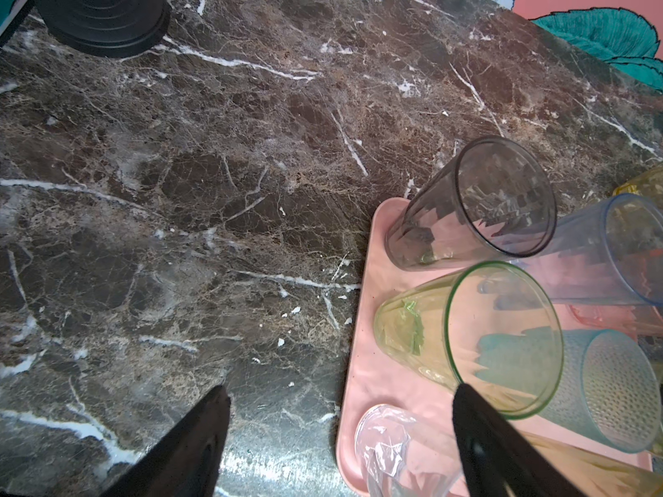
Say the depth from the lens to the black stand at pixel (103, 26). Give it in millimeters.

I'd estimate 275mm.

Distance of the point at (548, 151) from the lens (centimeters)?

It's about 41.2cm away.

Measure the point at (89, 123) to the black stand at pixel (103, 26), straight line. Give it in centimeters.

Close to 9.4cm.

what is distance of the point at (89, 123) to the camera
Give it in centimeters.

The point at (89, 123) sits about 26.9cm away.

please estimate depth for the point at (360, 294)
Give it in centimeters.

About 29.3cm.

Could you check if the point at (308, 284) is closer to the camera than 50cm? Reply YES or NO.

YES

